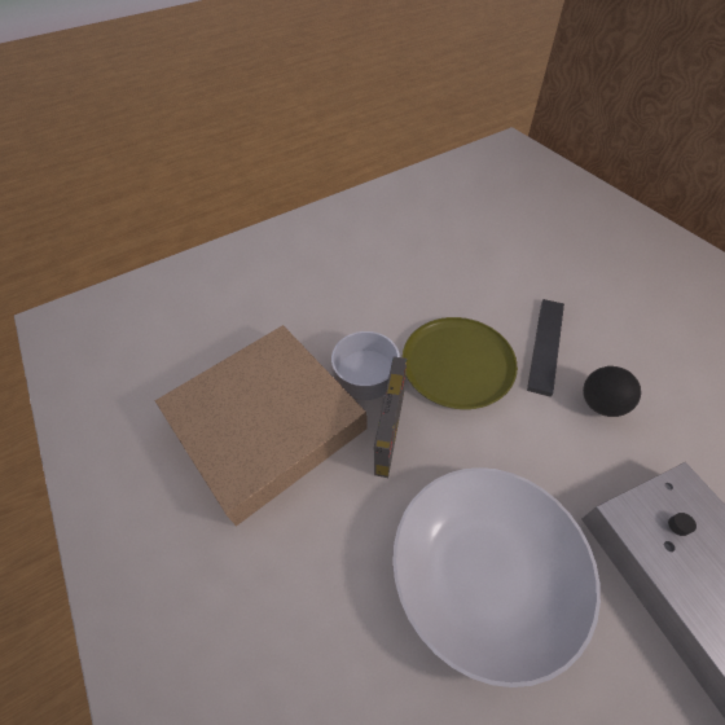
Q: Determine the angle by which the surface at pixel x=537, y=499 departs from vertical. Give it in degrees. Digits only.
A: 39
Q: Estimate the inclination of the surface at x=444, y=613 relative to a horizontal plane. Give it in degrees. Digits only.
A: 27
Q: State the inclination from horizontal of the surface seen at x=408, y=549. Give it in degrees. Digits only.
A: 45
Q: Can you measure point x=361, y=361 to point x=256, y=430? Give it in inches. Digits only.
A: 6
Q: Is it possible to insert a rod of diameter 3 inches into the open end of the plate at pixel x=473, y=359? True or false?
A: true
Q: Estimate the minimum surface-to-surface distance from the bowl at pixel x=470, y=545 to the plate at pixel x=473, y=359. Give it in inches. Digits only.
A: 3
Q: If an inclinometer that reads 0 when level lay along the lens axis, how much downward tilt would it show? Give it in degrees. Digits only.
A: 54
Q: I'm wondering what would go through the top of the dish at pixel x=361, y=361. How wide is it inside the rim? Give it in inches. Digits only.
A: 3
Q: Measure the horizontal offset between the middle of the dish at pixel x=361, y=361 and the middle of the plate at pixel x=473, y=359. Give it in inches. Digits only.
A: 5
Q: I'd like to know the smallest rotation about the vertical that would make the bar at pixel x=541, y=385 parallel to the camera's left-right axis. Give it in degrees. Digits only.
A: 71
